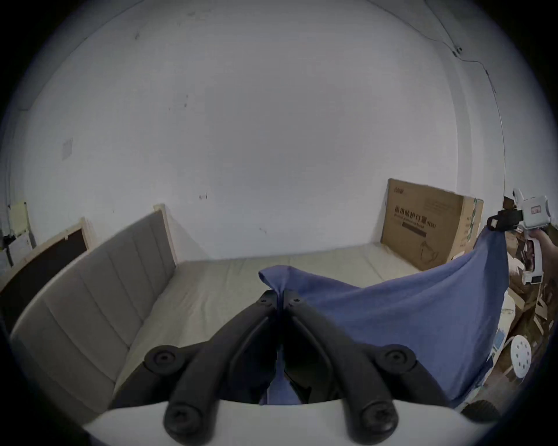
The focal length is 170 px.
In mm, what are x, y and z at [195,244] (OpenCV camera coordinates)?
(-520, 128, 942)

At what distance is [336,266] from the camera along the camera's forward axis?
34.75 inches

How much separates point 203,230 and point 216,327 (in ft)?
1.925

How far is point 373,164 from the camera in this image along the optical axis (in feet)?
3.152

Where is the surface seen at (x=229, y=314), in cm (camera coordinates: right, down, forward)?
(-19.6, 35.6, 56.9)

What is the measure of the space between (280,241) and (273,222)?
13.5cm

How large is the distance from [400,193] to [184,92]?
151.0 cm

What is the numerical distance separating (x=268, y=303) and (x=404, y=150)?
56.97 inches

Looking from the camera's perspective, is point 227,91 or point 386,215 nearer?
point 227,91

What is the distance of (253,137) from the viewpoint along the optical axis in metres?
0.807

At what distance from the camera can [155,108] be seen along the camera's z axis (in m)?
0.629

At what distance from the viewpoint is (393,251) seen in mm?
1003

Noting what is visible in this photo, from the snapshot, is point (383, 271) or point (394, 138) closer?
point (383, 271)

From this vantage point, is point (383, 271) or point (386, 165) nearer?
point (383, 271)

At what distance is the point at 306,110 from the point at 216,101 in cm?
50.9

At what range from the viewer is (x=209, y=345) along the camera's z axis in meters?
0.052

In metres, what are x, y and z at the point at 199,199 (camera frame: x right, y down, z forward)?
(-0.456, -0.136, 0.867)

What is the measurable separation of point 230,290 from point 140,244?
472 millimetres

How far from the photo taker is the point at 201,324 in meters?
0.508

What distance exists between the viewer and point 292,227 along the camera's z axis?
3.319 feet

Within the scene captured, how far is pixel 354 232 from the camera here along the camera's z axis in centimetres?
110.4

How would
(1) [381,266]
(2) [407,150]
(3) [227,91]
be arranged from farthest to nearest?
(2) [407,150], (1) [381,266], (3) [227,91]

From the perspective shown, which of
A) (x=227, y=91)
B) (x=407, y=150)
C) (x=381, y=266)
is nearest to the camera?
(x=227, y=91)
